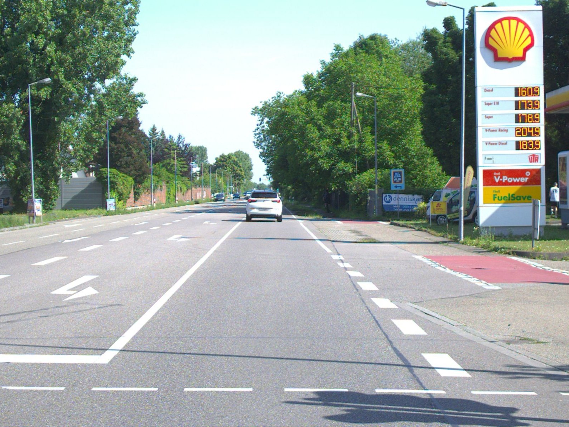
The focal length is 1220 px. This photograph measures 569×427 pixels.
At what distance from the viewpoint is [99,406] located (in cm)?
852

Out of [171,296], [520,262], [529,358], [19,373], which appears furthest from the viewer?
[520,262]

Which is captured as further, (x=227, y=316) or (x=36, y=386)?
(x=227, y=316)

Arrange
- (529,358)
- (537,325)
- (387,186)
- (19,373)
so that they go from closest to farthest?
(19,373) → (529,358) → (537,325) → (387,186)

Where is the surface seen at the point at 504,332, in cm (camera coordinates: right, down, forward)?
(240, 129, 1332)

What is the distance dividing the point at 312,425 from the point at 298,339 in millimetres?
4516

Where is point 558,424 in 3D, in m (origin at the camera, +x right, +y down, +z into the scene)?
(1.83, 1.40, 8.14)

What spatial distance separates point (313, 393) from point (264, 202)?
169ft

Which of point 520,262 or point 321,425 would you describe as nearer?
point 321,425

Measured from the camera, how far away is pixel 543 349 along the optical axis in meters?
12.0

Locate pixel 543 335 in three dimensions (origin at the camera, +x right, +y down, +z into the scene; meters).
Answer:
(2.77, 1.29, 13.08)

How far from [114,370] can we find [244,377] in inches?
45.2

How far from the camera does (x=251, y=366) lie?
10.6 metres

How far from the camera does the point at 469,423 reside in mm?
8126

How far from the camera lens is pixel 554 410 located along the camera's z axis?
8662mm

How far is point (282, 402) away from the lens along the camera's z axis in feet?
28.8

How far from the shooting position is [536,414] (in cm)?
851

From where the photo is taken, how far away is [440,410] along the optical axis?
8478 mm

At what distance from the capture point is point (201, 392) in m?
9.21

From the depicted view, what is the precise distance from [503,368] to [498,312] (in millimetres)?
4620

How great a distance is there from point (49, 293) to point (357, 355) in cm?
757

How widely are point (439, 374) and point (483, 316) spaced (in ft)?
15.5
